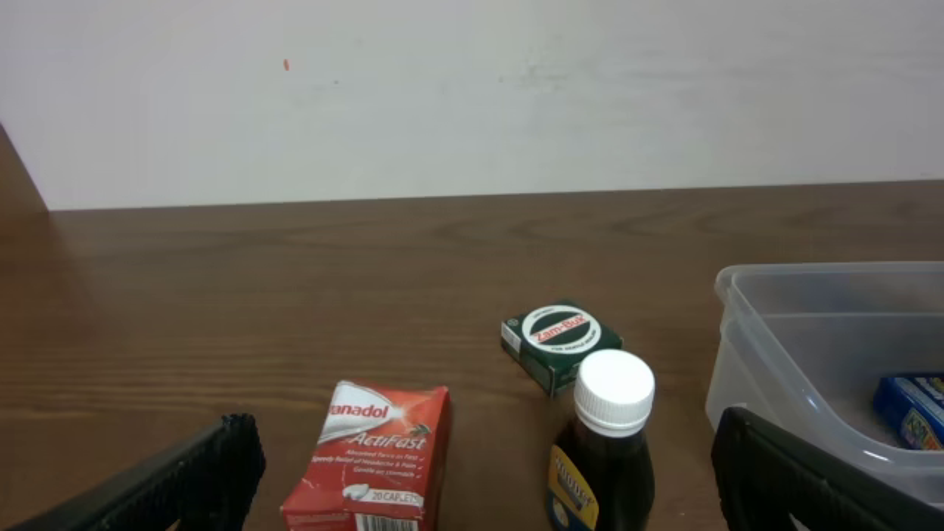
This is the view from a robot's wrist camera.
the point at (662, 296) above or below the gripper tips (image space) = above
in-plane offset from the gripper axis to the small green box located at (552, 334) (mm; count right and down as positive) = [55, 123]
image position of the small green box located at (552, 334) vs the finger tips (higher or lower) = higher
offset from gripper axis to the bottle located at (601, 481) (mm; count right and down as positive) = [53, 95]
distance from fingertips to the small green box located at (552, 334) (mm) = 255
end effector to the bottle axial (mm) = 68
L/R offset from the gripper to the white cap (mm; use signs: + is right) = 53
